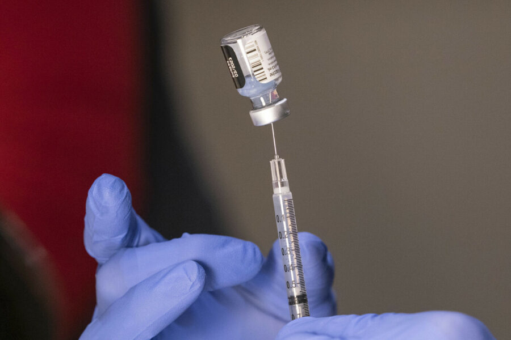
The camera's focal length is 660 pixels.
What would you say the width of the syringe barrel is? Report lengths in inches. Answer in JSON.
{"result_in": 0.3}
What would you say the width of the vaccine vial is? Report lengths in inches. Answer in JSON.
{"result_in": 0.7}
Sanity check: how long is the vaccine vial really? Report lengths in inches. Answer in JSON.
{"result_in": 1.3}
